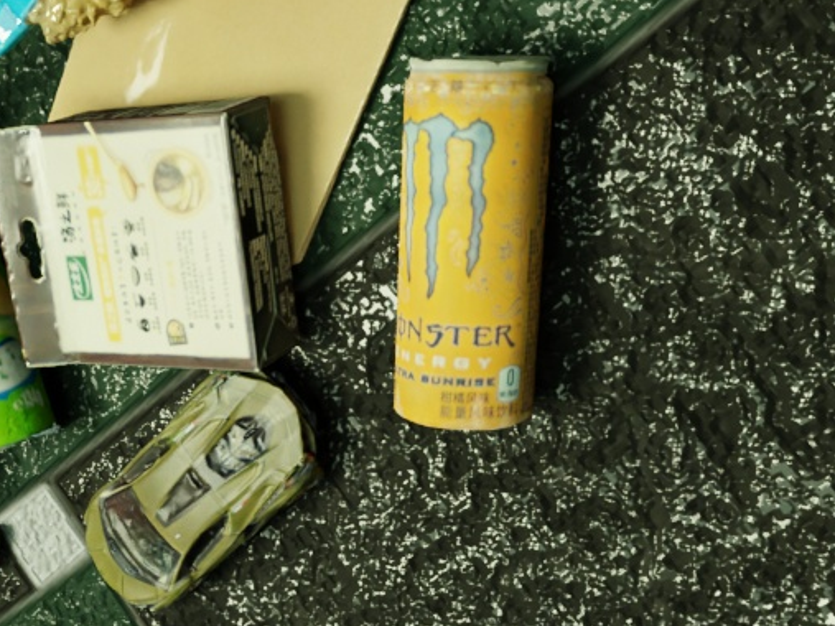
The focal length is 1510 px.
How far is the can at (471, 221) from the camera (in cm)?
61.2
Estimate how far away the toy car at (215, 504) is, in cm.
72.4
